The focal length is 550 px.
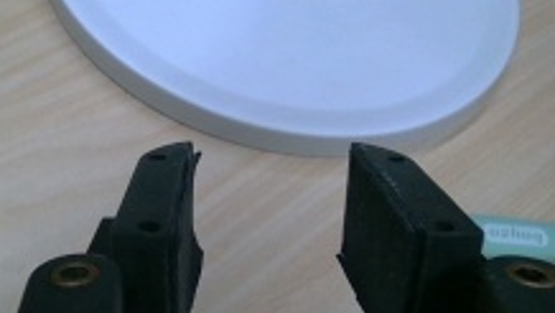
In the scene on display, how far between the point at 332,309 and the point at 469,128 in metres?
0.099

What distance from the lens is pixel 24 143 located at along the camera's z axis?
176mm

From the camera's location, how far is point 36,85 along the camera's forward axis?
0.618ft

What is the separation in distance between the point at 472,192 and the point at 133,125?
0.410 feet

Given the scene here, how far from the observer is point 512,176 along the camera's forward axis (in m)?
0.218

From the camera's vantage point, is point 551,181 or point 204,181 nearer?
point 204,181

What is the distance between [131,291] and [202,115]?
0.116 m

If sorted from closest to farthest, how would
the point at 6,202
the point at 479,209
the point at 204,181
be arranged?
the point at 6,202 → the point at 204,181 → the point at 479,209

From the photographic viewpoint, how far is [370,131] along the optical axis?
198mm

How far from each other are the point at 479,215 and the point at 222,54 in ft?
0.357

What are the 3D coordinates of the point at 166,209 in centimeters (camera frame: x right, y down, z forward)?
(-1.7, 0.8, 8.4)

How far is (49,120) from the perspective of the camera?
0.182 meters

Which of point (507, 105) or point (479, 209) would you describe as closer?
point (479, 209)

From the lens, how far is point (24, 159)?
17.3cm

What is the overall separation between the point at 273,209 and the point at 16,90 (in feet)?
0.320

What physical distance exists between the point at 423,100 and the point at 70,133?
129 mm

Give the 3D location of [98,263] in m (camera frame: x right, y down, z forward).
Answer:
(-0.025, 0.015, 0.074)

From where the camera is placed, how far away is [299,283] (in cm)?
17.3

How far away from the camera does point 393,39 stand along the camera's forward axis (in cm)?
22.8

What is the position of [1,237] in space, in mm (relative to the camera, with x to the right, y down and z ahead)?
(-82, 24, 157)

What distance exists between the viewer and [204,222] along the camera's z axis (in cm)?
17.6

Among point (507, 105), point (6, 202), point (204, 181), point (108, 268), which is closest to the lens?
point (108, 268)

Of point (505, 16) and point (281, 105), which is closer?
point (281, 105)
